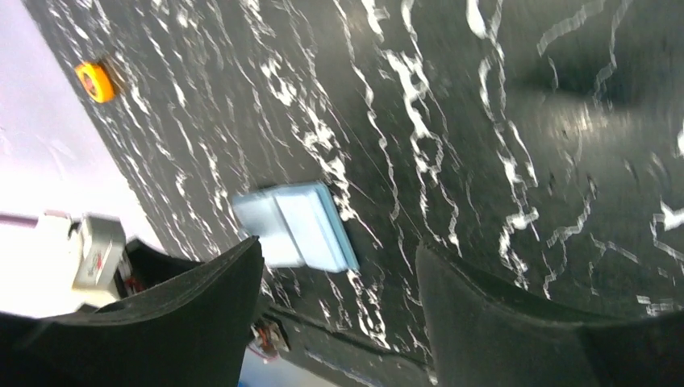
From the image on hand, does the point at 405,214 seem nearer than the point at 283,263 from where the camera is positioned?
Yes

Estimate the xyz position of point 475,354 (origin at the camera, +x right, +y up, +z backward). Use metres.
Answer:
(0.031, -0.037, -0.082)

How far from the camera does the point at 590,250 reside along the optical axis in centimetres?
22.6

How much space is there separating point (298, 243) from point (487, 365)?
13.71 inches

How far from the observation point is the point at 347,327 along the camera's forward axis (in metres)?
0.47

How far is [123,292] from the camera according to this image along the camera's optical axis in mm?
279

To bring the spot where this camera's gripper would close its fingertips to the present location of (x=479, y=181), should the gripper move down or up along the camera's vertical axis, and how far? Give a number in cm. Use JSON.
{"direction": "up", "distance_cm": 3.0}

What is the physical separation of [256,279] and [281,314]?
0.48 metres

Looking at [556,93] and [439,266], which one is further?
[556,93]

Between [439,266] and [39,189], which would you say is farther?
[39,189]

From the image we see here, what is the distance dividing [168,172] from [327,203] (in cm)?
35.5

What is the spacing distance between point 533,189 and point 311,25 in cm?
20.5

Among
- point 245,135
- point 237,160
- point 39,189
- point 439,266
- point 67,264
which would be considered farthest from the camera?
point 39,189

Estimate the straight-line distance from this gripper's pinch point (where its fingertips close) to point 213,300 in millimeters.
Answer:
67

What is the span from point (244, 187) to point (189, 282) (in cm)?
37.4

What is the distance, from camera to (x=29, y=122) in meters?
0.63

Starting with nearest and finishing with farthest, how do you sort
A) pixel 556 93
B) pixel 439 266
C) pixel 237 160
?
pixel 439 266 → pixel 556 93 → pixel 237 160

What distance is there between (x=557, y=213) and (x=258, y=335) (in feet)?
1.90

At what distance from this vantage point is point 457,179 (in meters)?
0.26

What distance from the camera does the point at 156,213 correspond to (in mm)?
718

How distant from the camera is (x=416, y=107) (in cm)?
25.4

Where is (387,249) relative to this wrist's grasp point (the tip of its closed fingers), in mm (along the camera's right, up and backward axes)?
(46, -32, -195)

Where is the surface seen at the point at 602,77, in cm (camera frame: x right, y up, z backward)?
(13.7, 6.3, -18.2)

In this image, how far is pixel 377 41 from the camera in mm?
248

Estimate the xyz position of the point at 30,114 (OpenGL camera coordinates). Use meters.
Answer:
(-0.571, 0.152, -0.632)

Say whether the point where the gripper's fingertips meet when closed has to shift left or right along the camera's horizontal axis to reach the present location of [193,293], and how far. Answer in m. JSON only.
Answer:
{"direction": "left", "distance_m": 0.034}

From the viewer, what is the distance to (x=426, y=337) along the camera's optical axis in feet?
1.23
